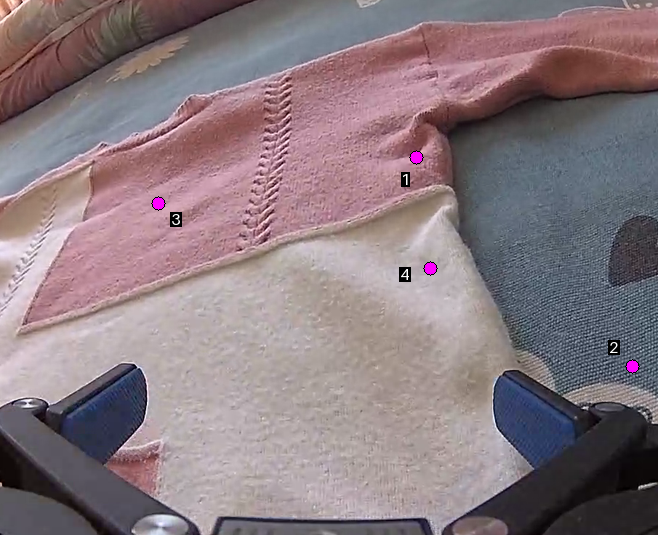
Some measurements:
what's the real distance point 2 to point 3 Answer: about 313 millimeters
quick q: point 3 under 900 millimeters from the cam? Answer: yes
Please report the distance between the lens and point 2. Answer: about 162 millimeters
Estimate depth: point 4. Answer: about 218 millimeters
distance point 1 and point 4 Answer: about 77 millimeters
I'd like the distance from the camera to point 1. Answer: about 270 millimeters
